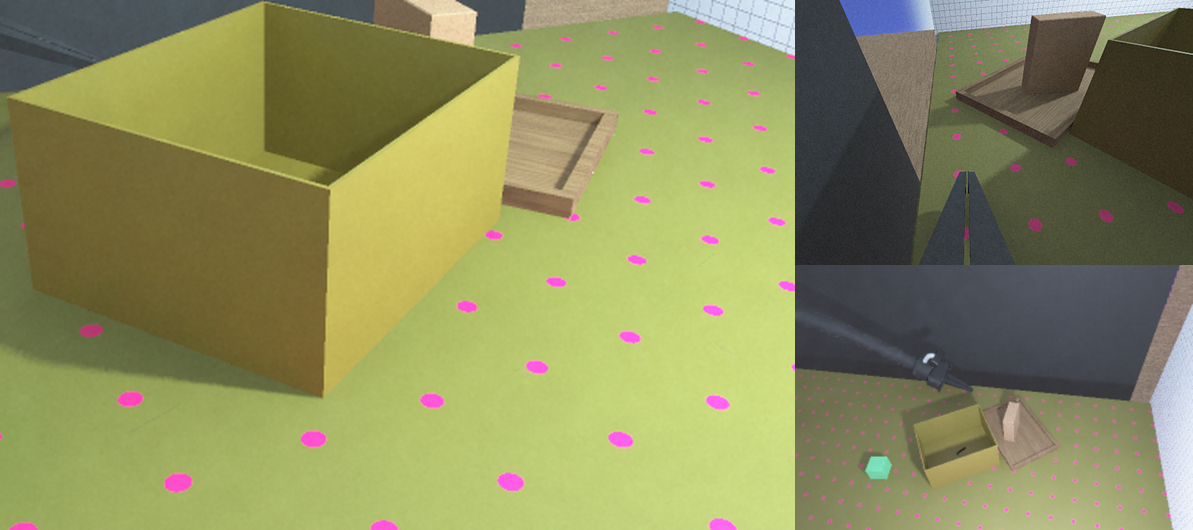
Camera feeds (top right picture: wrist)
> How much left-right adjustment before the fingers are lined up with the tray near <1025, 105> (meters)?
0.075 meters right
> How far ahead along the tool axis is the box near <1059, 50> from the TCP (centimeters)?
11.0 centimeters
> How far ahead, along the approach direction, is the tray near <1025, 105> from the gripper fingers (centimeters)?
11.1 centimeters
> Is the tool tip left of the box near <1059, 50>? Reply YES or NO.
YES
